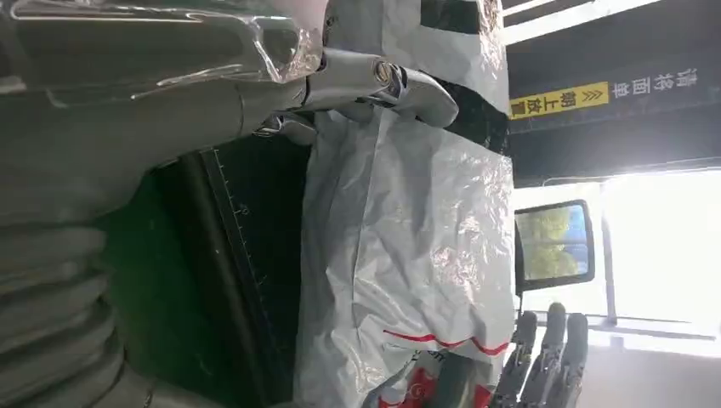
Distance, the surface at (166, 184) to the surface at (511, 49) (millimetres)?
Around 334 millimeters

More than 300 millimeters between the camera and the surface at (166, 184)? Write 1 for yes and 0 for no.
0

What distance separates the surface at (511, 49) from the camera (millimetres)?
Around 358 millimeters

